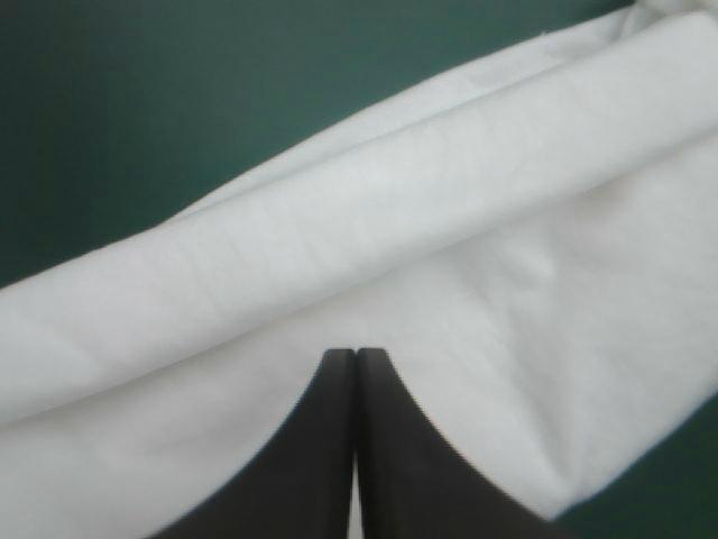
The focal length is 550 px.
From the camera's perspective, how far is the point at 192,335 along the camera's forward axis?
17.5 cm

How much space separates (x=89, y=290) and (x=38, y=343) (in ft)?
0.070

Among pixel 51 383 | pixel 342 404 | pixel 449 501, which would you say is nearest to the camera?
pixel 449 501

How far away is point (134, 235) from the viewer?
0.180 m

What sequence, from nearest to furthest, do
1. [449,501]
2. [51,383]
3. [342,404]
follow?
[449,501] → [342,404] → [51,383]

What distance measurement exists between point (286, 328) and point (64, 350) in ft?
0.220

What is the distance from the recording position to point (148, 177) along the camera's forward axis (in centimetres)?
17.9

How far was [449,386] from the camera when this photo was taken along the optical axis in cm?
19.6

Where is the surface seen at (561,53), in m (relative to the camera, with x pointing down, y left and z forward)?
(-0.066, -0.072, 0.196)

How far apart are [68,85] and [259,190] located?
0.067m

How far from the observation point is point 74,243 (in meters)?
0.178

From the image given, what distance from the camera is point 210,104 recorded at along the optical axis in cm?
18.1

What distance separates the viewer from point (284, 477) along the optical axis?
0.232 feet

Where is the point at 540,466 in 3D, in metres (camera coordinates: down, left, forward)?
(0.080, -0.066, 0.200)

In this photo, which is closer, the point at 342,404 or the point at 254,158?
the point at 342,404

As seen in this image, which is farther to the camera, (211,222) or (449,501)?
(211,222)

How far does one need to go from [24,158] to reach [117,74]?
39 millimetres

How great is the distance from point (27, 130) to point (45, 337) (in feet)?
0.210

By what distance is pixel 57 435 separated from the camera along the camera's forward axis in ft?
0.590

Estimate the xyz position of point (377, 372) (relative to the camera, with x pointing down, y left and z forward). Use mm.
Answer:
(24, -4, 103)

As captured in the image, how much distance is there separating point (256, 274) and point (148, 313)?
35 mm

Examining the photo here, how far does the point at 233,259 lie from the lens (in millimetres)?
173
